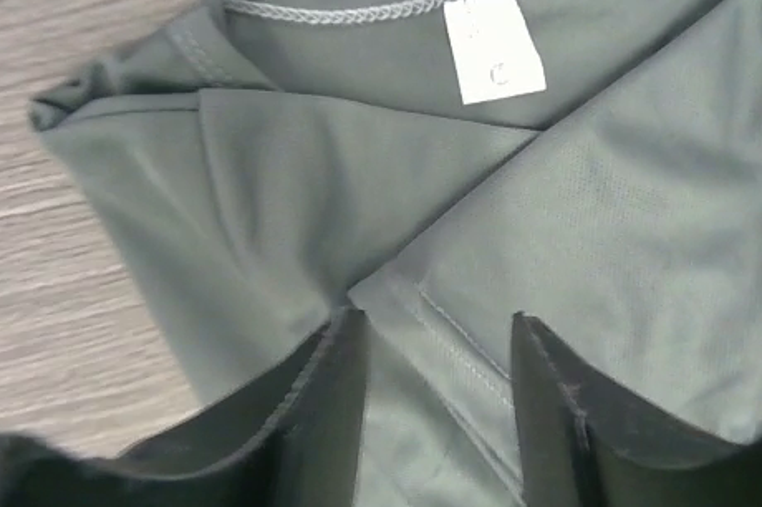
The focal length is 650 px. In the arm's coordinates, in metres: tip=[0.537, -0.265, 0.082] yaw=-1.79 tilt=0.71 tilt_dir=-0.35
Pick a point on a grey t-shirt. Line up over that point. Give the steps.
Grey t-shirt: pixel (691, 204)
Going straight down, the gripper lands at: (419, 269)
Error right in the picture ≈ 0.087 m
Error up in the picture ≈ 0.020 m
Picture right, in the arm's axes = (cos(yaw), sin(yaw)) = (cos(-1.79), sin(-1.79)) = (-0.217, -0.976)
Picture up, in the arm's axes = (-sin(yaw), cos(yaw)) = (0.976, -0.217)
Move = error right × picture right + error up × picture up = 0.087 × (-0.217, -0.976) + 0.020 × (0.976, -0.217) = (0.001, -0.089) m
Goal = tip + move = (0.537, -0.265) + (0.001, -0.089) = (0.538, -0.354) m
Distance to move = √(0.001² + (-0.089)²) = 0.089 m
Lined up to begin with (within 0.02 m)? 0.089 ≥ 0.02, so no
